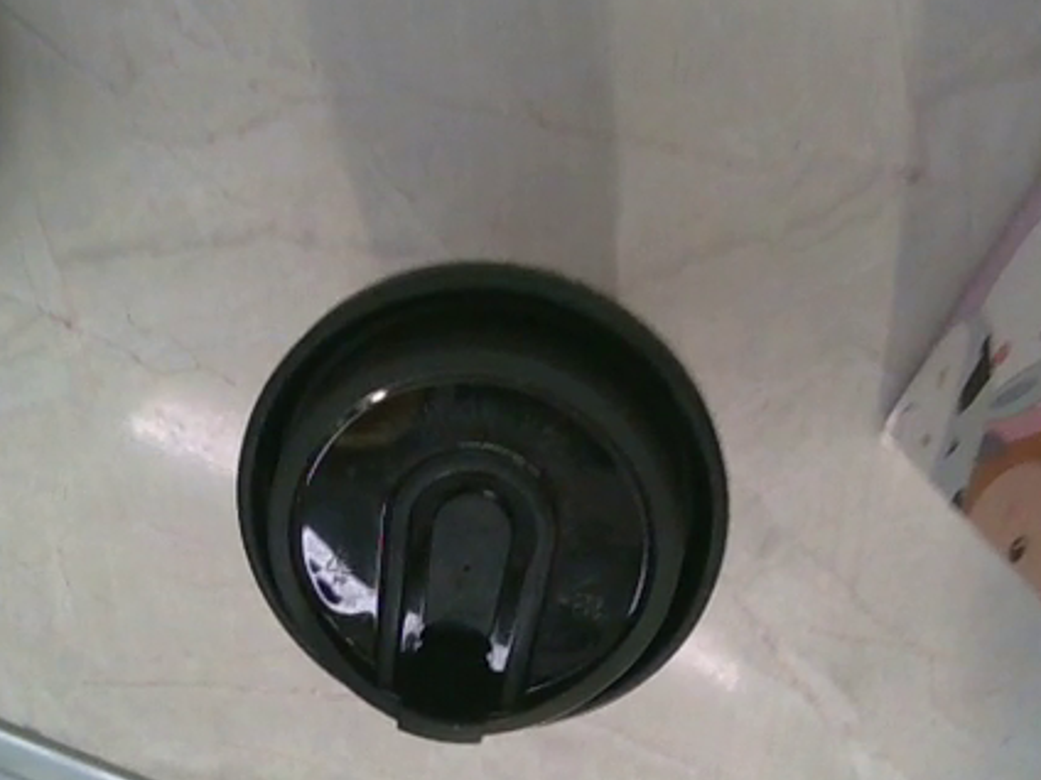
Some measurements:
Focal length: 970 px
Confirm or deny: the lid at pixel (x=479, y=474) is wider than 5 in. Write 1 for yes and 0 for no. 0
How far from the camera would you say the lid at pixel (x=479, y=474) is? 6.2 in
